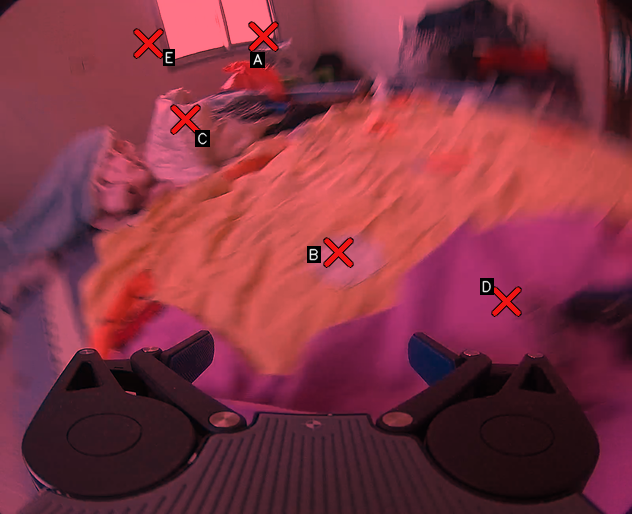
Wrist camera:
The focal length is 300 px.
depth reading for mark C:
517 millimeters
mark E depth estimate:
1327 millimeters
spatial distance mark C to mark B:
486 millimeters
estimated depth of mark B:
251 millimeters
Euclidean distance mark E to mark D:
2285 millimeters
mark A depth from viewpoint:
1925 millimeters
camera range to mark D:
150 millimeters
